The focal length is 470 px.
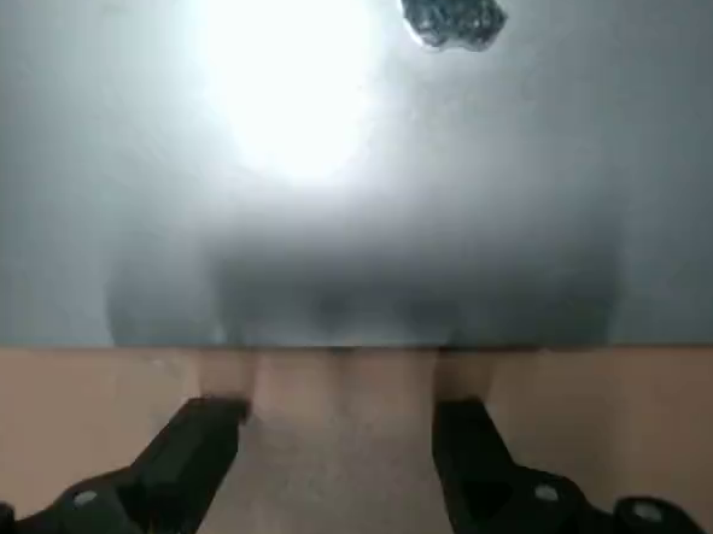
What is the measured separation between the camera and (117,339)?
15.5cm

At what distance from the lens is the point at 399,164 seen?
0.448 feet

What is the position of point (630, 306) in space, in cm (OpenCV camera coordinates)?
(8.5, 1.2, 14.2)

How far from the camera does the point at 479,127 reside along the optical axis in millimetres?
133

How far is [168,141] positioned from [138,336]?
6.4 centimetres

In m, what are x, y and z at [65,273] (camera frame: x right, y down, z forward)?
(-0.094, 0.002, 0.152)

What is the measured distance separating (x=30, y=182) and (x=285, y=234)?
0.081 m

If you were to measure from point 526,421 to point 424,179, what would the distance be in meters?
0.090

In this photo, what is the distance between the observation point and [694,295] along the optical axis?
140 mm

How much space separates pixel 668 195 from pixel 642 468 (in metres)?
0.095

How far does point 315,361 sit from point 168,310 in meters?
0.051

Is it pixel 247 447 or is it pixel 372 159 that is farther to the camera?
pixel 247 447

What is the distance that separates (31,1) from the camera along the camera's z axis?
13.6 cm

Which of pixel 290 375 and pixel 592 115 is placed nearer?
pixel 592 115

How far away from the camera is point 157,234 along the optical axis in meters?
0.147

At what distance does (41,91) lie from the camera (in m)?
0.140

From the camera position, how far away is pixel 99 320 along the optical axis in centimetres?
15.4

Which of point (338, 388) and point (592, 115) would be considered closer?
point (592, 115)

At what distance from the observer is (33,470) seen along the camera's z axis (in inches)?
6.87

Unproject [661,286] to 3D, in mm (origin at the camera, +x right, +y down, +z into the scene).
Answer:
(93, 6, 140)

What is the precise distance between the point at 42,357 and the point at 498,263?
0.522 feet
